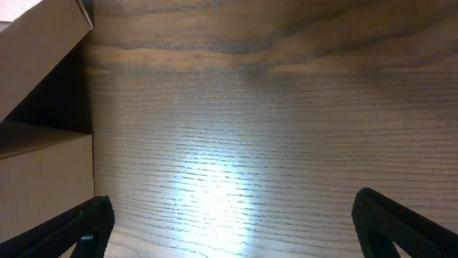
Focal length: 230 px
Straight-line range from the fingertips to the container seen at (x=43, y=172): 164 mm.
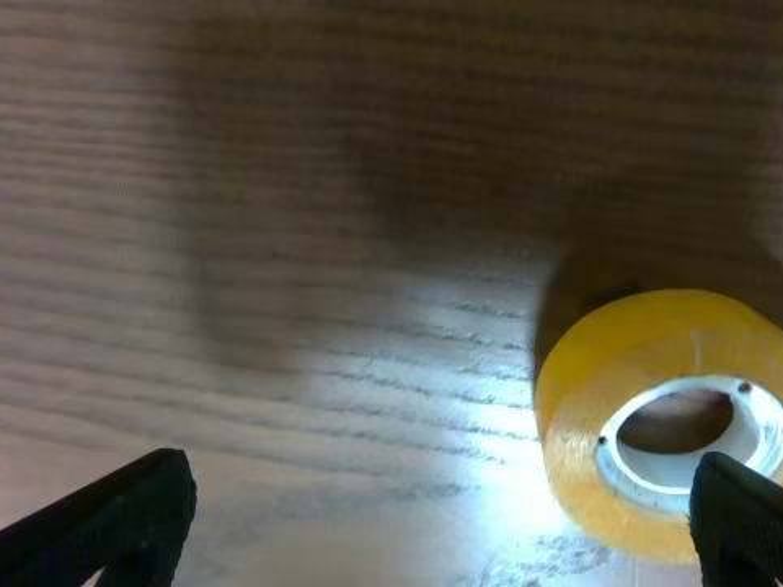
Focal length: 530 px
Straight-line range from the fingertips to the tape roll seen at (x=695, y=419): 63 mm.
